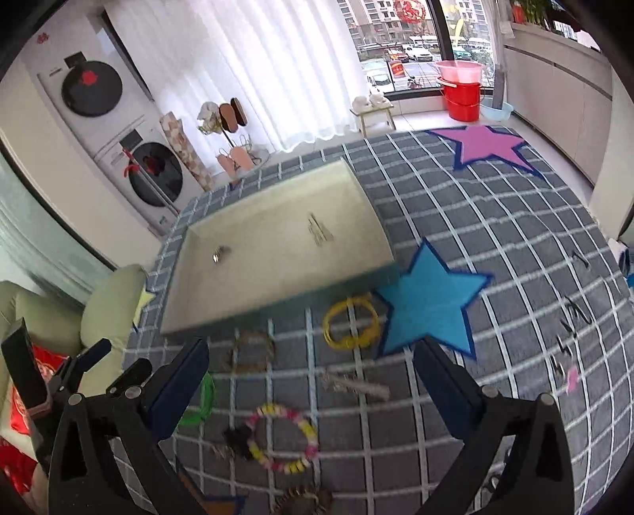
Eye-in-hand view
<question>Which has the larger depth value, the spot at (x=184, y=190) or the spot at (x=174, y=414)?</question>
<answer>the spot at (x=184, y=190)</answer>
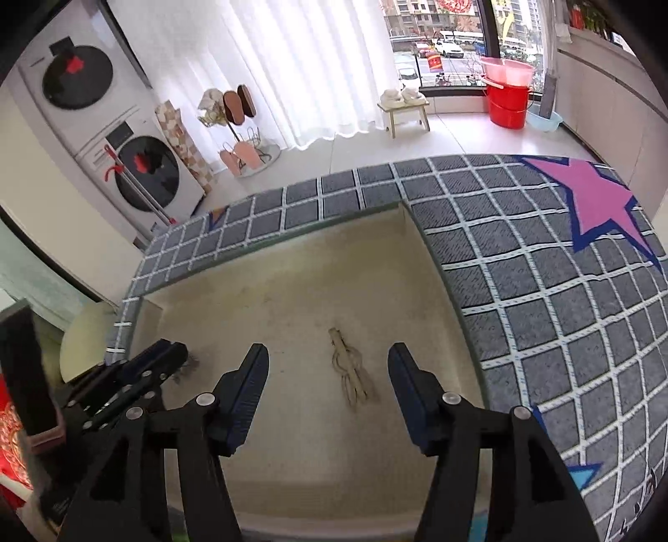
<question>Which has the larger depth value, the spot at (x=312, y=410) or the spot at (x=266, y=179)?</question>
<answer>the spot at (x=266, y=179)</answer>
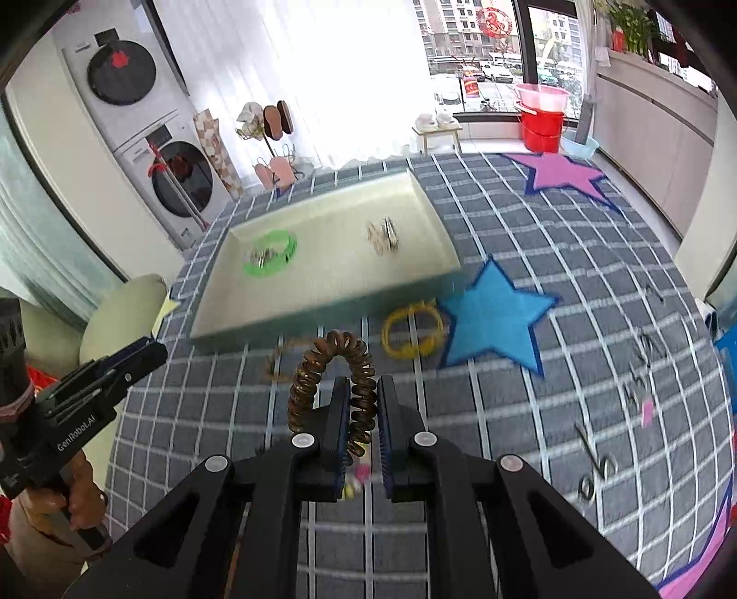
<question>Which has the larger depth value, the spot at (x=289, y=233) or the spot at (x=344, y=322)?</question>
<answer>the spot at (x=289, y=233)</answer>
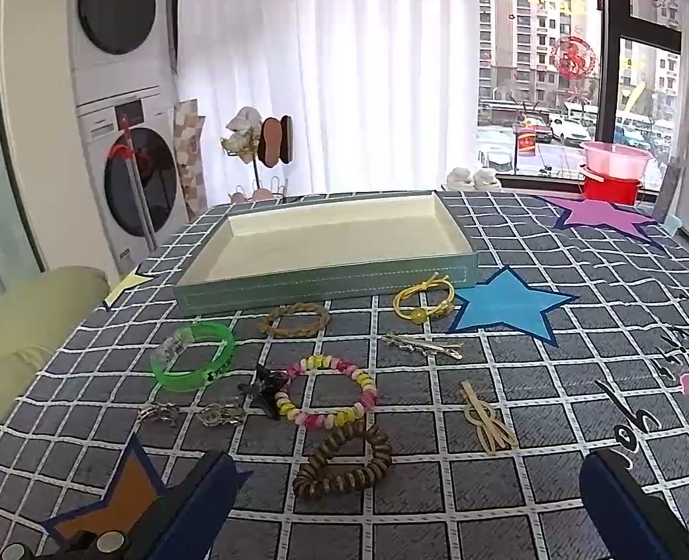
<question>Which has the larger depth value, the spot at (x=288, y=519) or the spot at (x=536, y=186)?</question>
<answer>the spot at (x=536, y=186)</answer>
